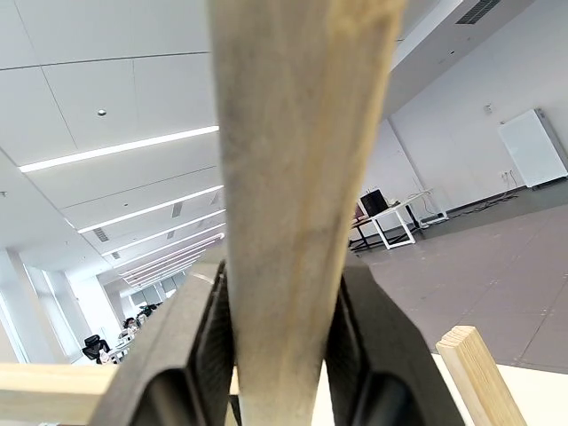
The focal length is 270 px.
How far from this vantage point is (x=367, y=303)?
0.061 m

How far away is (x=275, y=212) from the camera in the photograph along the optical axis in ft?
0.176

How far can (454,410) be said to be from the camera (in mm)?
50

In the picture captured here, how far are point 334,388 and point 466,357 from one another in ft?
0.651

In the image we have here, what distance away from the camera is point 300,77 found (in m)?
0.046

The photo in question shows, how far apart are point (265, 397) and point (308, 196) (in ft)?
0.183

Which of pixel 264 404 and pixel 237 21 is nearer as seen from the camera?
pixel 237 21

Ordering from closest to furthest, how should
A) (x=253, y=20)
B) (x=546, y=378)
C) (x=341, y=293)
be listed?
(x=253, y=20) → (x=341, y=293) → (x=546, y=378)

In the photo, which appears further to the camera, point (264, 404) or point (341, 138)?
point (264, 404)

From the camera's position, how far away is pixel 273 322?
0.199 feet

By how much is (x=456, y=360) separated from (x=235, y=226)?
0.233 meters

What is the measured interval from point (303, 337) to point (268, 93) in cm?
5.2

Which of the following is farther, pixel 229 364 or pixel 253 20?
pixel 229 364

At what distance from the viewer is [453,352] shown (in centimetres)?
20.8

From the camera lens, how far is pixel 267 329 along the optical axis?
62 millimetres

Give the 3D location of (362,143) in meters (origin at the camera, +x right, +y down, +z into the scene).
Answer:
(0.015, -0.016, 0.051)

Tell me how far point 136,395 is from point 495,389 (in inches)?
10.42

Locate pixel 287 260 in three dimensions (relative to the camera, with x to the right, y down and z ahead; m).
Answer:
(0.001, 0.006, 0.056)

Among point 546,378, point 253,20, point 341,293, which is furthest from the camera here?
point 546,378

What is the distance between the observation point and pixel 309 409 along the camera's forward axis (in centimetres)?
7.8

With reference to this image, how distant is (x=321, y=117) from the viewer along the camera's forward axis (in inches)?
1.90

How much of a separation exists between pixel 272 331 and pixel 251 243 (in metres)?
0.022

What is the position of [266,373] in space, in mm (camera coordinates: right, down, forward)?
(-4, 36, 68)
